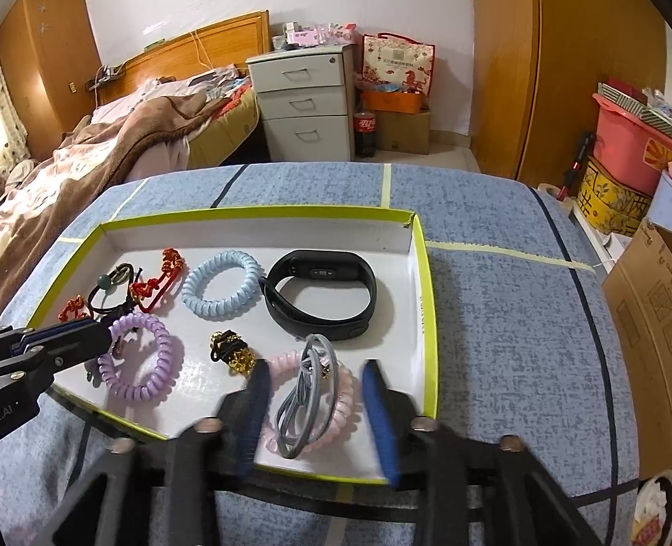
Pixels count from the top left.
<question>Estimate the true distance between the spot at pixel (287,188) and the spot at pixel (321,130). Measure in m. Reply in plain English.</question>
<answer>Best guess: 1.073 meters.</answer>
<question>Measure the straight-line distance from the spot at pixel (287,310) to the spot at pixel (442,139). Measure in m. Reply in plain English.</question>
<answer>It comes to 1.682 meters.</answer>
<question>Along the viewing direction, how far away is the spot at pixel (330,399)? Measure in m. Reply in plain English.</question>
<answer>Somewhere near 0.123 meters.</answer>
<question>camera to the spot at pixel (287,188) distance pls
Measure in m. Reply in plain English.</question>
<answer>0.259 meters, roughly.</answer>
